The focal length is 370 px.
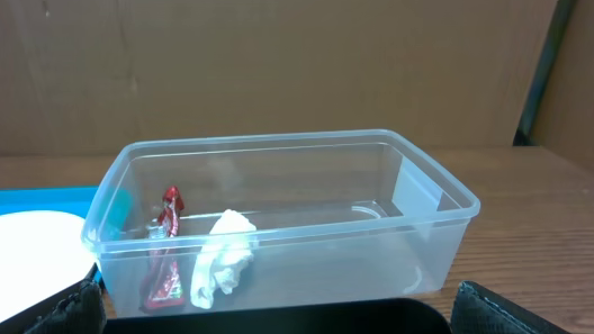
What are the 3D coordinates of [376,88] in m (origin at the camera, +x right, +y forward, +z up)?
(0.133, 0.625, 0.133)

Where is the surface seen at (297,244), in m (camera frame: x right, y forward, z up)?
(0.000, 0.284, -0.060)

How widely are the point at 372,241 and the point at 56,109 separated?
1.772ft

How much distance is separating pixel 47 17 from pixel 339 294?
54.4cm

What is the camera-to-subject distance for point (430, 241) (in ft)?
1.04

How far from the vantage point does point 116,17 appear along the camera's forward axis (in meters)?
0.52

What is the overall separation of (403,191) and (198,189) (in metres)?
0.24

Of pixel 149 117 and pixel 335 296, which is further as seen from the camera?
pixel 149 117

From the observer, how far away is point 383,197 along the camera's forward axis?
47.4cm

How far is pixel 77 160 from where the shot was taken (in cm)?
58.0

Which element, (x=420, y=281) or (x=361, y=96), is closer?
(x=420, y=281)

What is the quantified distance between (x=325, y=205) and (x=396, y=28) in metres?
0.31

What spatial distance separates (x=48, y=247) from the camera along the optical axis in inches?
14.57

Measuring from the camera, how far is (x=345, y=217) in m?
0.46

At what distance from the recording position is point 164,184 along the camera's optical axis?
419 millimetres

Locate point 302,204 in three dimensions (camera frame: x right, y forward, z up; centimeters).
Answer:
(0.6, 47.4, -4.8)

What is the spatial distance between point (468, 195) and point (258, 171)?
23.0 cm

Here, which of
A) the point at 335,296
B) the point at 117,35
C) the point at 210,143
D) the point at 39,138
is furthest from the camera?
the point at 39,138

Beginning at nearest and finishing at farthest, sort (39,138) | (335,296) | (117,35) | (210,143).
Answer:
1. (335,296)
2. (210,143)
3. (117,35)
4. (39,138)

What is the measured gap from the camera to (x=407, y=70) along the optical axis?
2.029ft

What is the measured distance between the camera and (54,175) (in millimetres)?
530

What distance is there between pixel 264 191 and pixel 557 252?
0.34m

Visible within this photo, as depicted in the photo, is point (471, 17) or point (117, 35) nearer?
point (117, 35)
